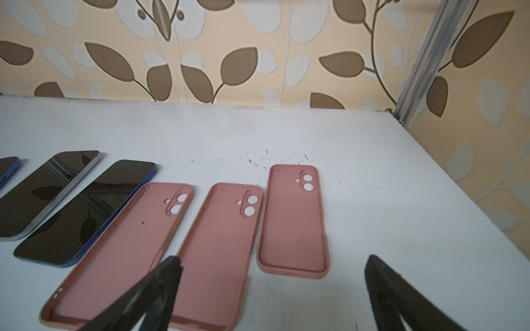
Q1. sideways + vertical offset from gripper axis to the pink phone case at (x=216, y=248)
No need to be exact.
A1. left: 0.06 m and down: 0.08 m

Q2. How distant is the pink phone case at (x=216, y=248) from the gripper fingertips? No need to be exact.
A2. 0.13 m

